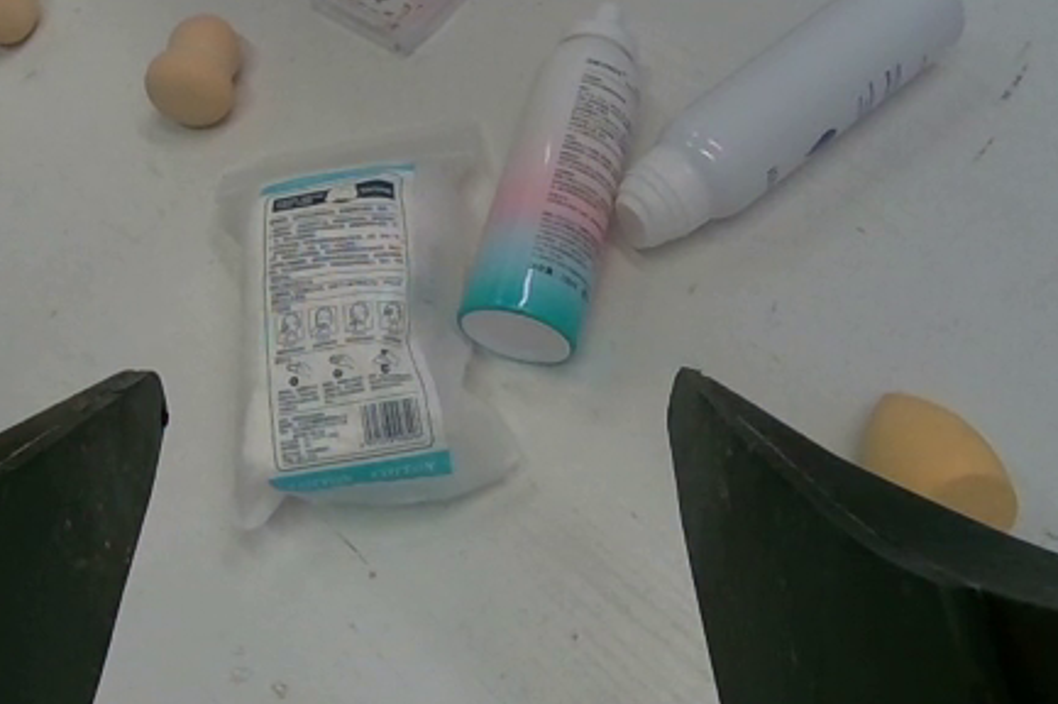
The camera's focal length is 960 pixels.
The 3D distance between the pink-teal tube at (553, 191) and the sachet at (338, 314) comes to 3.5 inches.
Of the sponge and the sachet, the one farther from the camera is the sachet.
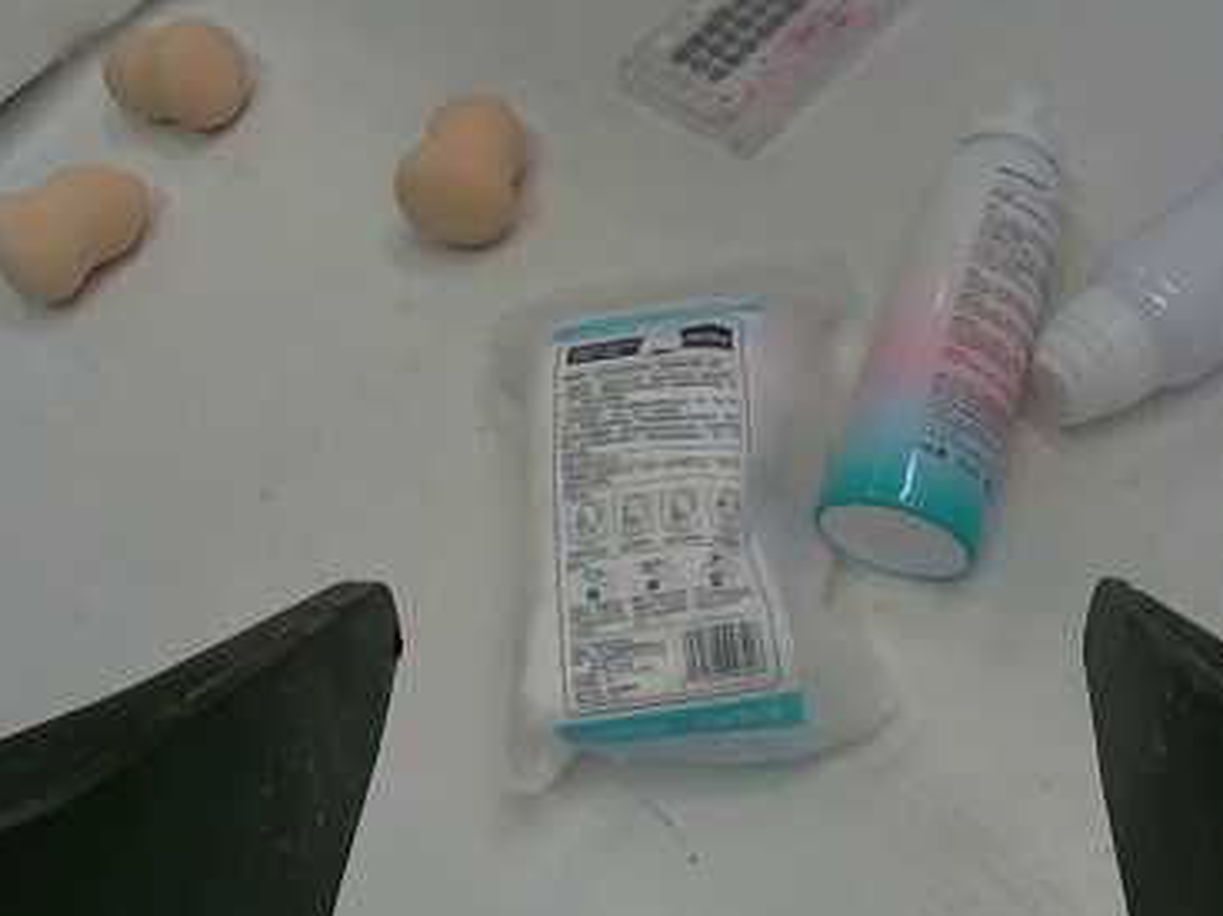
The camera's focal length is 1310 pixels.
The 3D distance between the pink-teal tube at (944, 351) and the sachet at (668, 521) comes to 3.4 inches.
